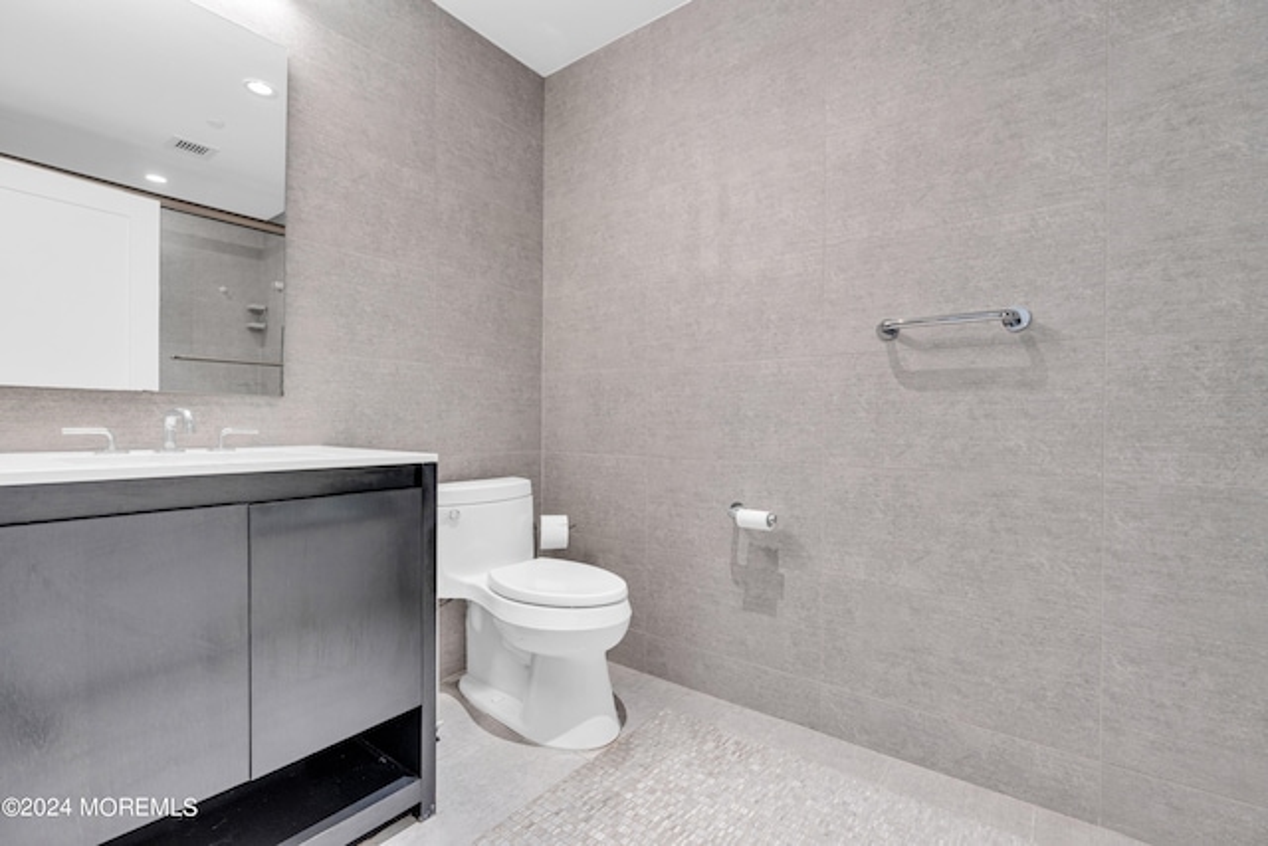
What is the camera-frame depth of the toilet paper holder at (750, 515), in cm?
192.5
